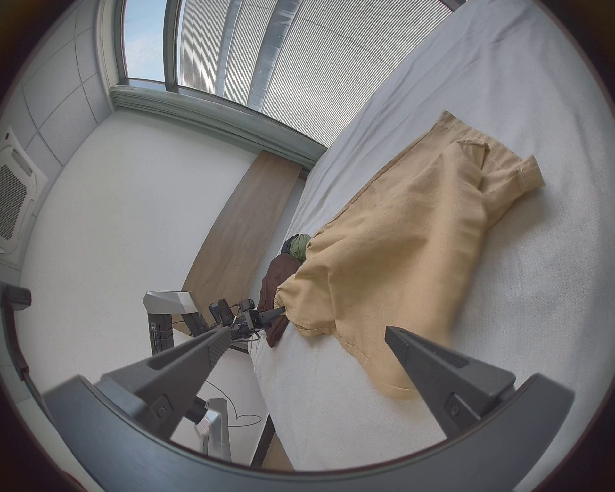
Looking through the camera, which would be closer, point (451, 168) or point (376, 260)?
point (451, 168)

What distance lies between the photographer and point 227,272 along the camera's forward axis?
970 millimetres

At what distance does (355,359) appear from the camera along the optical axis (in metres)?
0.201

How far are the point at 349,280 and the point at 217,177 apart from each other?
1.349 m

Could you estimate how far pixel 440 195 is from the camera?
0.124 meters

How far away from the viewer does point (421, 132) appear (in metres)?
0.238

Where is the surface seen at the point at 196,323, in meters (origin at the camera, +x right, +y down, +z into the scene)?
(-0.307, 0.211, 0.381)

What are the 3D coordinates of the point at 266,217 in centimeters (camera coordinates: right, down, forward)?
(-28.8, -20.2, 115.7)

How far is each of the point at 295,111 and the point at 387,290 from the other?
4.576 feet

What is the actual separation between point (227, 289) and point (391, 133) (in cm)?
107.4

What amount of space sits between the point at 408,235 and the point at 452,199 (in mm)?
55

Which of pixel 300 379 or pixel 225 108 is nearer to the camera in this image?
pixel 300 379

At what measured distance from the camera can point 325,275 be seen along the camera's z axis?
253mm

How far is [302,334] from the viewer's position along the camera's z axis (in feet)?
0.979

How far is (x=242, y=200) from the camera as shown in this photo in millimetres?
1131

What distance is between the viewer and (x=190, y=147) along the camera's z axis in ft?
3.724

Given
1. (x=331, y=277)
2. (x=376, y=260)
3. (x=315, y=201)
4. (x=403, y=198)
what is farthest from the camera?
(x=315, y=201)

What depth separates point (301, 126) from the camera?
1158mm

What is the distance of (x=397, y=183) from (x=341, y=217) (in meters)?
0.184

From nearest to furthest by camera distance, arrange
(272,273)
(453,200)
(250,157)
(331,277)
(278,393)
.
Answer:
(453,200), (331,277), (278,393), (272,273), (250,157)

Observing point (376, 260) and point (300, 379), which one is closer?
point (376, 260)

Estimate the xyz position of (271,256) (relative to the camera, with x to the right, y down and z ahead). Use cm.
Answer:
(-24.2, 6.8, 111.4)

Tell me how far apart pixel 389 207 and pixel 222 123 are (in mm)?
1541
